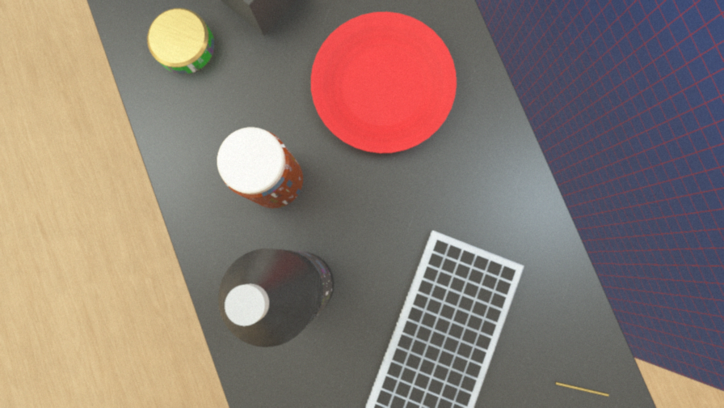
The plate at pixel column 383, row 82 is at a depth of 71.0 centimeters.
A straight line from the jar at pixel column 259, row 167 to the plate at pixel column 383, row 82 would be 24.8 centimeters long.
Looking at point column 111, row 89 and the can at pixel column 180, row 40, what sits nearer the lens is the can at pixel column 180, row 40.
